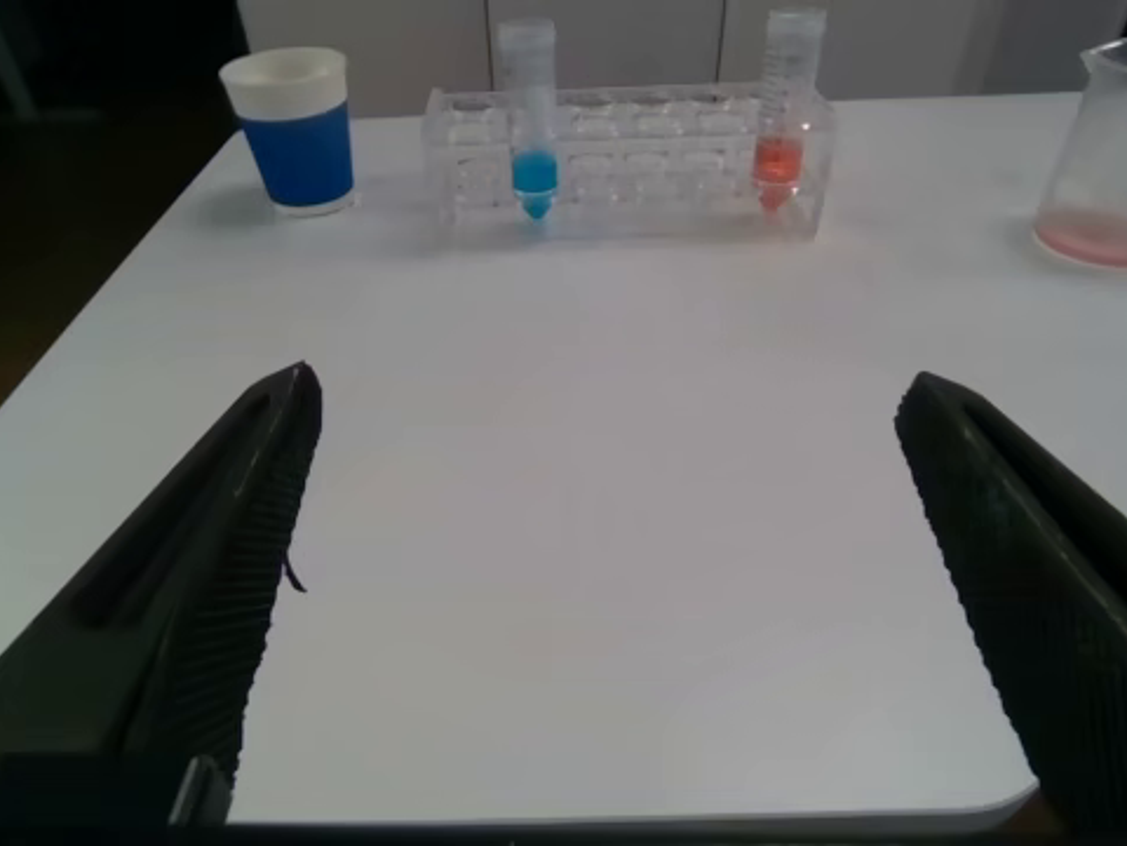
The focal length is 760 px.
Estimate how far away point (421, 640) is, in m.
0.263
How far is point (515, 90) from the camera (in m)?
0.425
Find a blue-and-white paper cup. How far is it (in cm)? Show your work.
Position in the image: (287, 90)
Opposite edges: (281, 51), (293, 212)
Apparent size = sqrt((293 - 281)**2 + (212 - 51)**2) = 161 px
Physical size ~ 10.5 cm
Depth = focal length * physical size / apparent size = 760 * 10.5 / 161 = 49.6 cm
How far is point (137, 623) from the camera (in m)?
0.075
